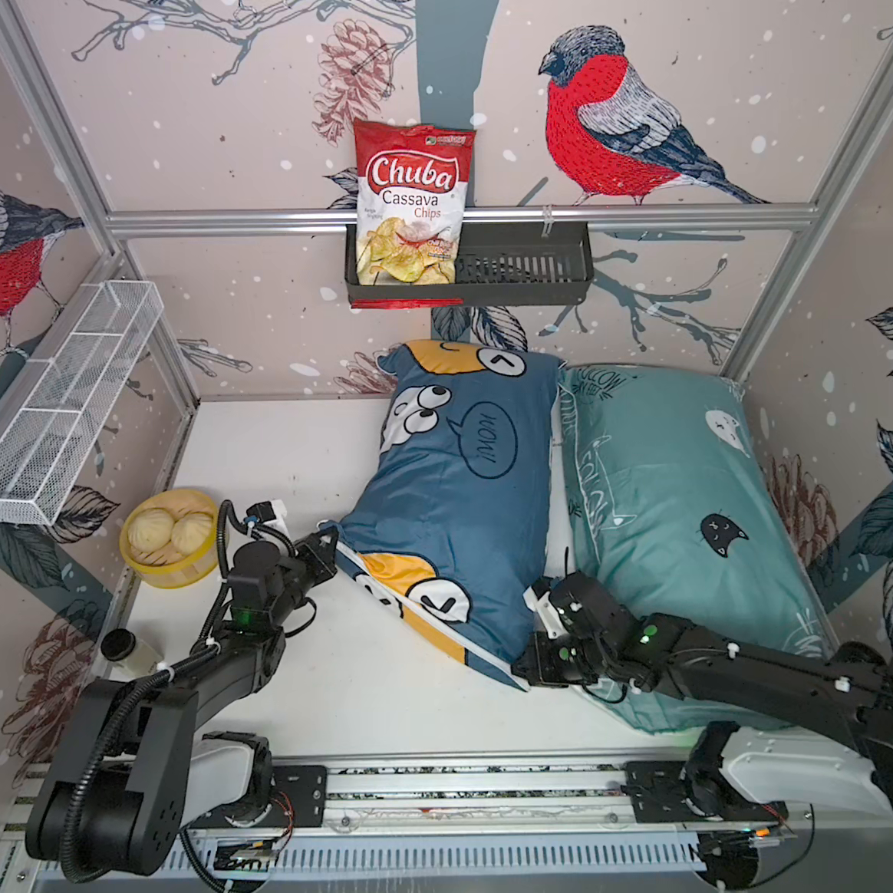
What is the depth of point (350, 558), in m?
0.87
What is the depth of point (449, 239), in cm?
87.8
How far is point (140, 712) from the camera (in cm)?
47.5
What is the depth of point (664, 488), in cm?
89.0
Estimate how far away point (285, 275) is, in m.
1.06
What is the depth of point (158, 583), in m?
0.95
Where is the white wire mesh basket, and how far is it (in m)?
(30, 477), 0.710 m
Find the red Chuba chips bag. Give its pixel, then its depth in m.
(413, 180), 0.845 m
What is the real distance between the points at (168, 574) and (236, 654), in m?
0.39
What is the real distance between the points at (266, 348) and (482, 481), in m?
0.58
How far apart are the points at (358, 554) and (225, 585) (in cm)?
23.5
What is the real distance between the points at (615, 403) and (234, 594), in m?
0.74
